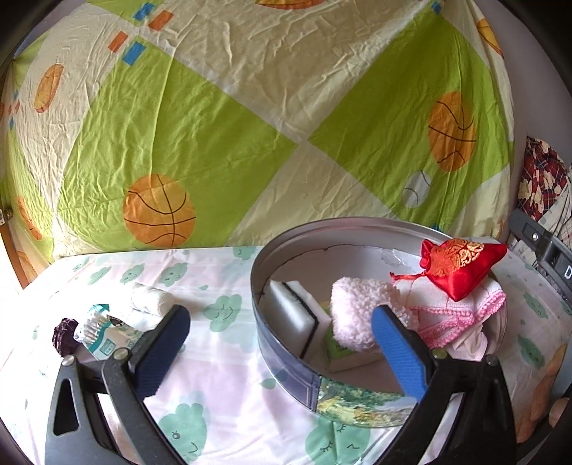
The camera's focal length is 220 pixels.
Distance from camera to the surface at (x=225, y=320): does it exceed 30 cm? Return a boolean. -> False
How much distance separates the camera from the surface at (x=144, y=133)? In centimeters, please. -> It's 26.1 cm away.
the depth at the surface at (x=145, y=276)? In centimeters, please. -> 32.3 cm or so.
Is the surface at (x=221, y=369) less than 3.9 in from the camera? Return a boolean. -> False
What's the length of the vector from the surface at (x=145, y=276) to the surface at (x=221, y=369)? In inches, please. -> Somewhere around 9.4 in.
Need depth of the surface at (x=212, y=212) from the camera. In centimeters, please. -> Estimated at 35.1 cm.
